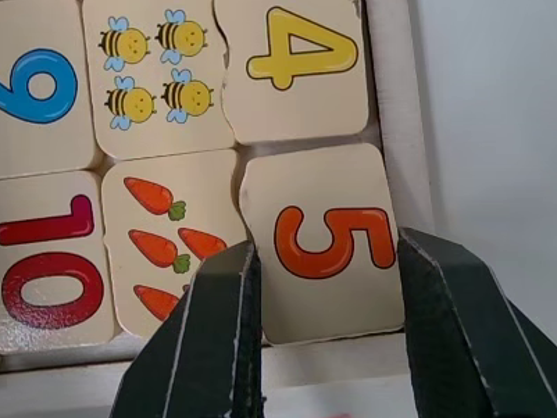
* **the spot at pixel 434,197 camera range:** 10.8 cm
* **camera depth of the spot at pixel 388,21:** 10.6 cm
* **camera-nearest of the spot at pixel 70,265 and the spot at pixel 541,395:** The spot at pixel 541,395
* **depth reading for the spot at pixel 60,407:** 11.3 cm
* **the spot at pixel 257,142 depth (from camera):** 10.6 cm
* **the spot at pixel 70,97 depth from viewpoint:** 10.8 cm
